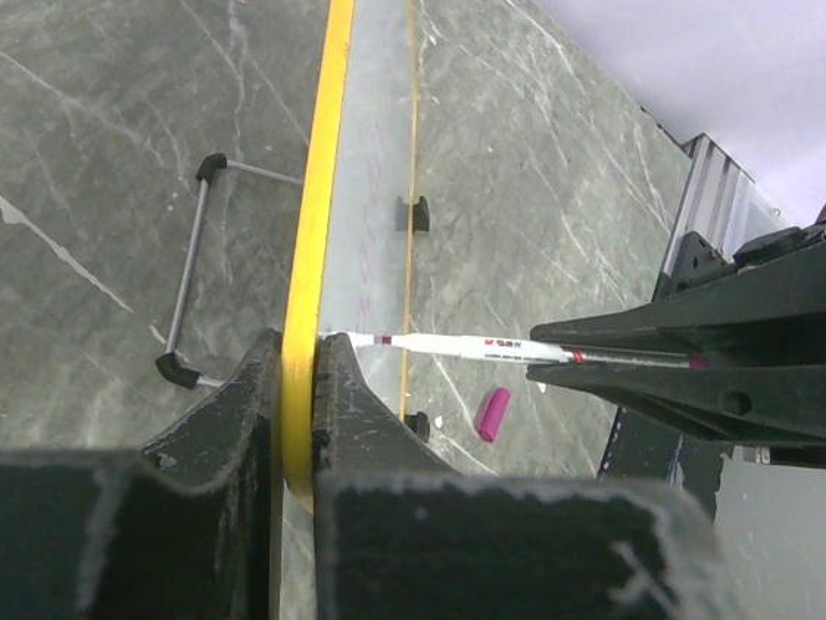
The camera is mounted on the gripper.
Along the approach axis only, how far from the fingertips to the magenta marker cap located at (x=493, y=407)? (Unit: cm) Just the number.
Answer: 13.1
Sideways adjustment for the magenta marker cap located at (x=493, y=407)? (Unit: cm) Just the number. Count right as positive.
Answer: 11.9
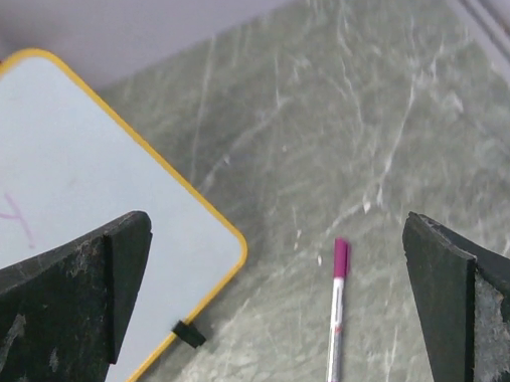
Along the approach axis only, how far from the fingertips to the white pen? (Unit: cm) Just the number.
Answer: 14.0
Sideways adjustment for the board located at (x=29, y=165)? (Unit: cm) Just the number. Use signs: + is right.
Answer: -22.2
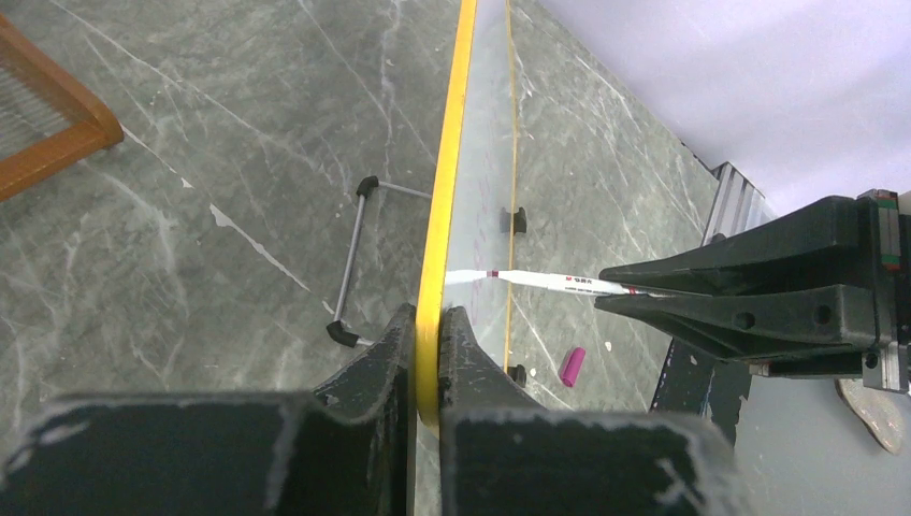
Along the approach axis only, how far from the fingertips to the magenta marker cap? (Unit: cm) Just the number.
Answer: 13.2
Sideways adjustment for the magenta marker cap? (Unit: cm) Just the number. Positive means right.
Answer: 12.2
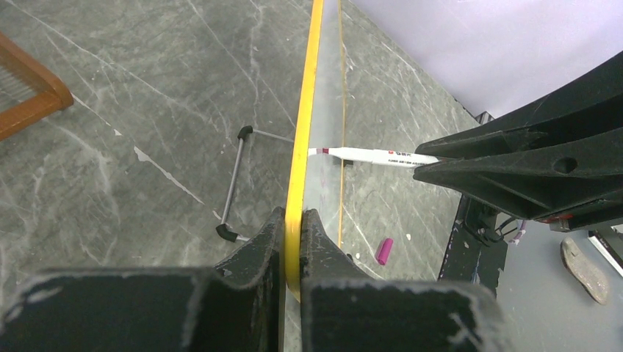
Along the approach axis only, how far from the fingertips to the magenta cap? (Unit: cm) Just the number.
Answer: 12.4
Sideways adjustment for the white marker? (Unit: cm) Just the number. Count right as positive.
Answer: 5.7
